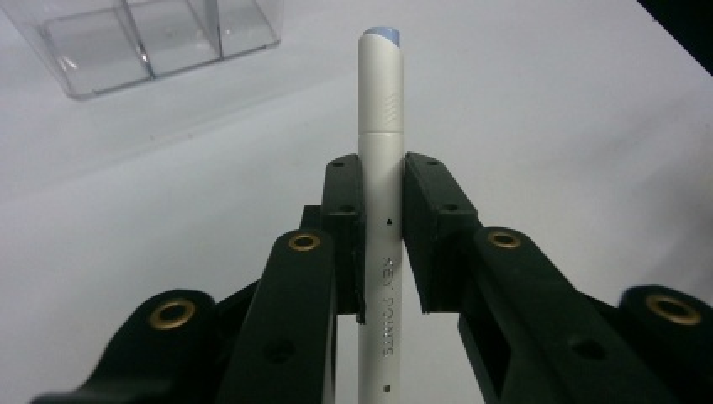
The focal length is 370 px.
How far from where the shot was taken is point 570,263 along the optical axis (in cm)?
23.1

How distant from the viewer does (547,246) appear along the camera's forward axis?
23.2cm

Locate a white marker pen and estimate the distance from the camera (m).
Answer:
(380, 152), 0.093 m

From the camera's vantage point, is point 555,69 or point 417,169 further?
point 555,69

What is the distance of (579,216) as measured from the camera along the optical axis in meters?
0.25

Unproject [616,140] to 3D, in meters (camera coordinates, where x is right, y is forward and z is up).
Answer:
(0.205, 0.285, 0.049)

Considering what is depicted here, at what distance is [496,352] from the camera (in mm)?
66

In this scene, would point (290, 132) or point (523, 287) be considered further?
point (290, 132)

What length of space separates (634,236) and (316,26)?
26.8cm

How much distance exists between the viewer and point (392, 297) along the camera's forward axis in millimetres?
98

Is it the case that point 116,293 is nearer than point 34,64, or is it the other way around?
point 116,293

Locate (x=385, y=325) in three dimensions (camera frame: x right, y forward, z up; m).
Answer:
(0.008, 0.098, -0.033)

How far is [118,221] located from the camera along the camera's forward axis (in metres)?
0.18

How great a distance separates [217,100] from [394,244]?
0.17m

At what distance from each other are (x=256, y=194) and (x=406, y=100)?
0.400 feet

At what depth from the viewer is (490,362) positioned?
67mm

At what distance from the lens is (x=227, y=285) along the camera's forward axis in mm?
179

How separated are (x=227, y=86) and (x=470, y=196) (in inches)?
6.52
